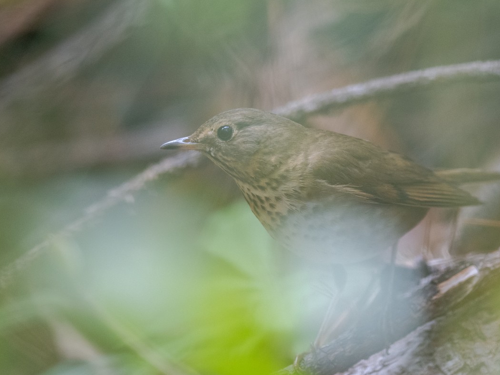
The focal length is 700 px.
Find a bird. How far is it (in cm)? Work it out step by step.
Position in the image: (325, 183)
Edge pixels: (163, 145), (477, 204)
Apparent size = sqrt((477 - 163)^2 + (204 - 145)^2) = 319 px
Real size: about 13.0 cm
Depth = focal length * real size / apparent size = 700 * 13.0 / 319 = 28.5 cm
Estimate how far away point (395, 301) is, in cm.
31.2
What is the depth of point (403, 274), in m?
0.329
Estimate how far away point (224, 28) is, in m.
0.361
